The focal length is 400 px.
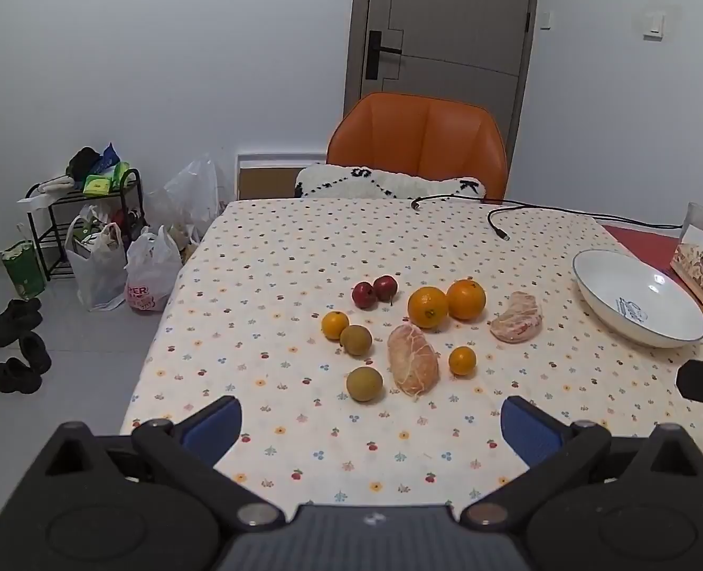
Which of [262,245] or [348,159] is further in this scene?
[348,159]

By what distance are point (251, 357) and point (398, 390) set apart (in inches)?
5.00

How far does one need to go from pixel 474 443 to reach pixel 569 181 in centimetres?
151.0

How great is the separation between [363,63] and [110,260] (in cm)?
138.5

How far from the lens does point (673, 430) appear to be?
6.8 centimetres

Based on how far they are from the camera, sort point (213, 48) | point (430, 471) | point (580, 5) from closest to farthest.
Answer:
point (430, 471) < point (580, 5) < point (213, 48)

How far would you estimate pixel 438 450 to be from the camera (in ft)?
0.838

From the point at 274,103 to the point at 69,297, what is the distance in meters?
1.388

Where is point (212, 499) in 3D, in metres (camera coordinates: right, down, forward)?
(-0.026, 0.039, 0.062)

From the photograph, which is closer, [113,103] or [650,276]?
[650,276]

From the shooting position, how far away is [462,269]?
47.7 cm

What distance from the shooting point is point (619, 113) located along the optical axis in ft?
3.487

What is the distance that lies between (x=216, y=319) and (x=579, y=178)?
4.911 feet

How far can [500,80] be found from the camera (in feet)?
5.406

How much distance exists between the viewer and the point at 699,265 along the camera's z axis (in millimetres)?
478

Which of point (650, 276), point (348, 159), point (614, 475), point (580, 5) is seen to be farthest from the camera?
point (580, 5)

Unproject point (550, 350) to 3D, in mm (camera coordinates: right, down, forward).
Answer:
(196, 63, 351)

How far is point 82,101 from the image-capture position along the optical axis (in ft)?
4.738

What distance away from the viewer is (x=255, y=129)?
5.533ft

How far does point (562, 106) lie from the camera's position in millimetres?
1397

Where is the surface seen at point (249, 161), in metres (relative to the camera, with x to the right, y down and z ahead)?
(-0.479, -0.578, 1.737)

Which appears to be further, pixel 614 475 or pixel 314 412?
pixel 314 412

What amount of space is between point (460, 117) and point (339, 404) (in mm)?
923
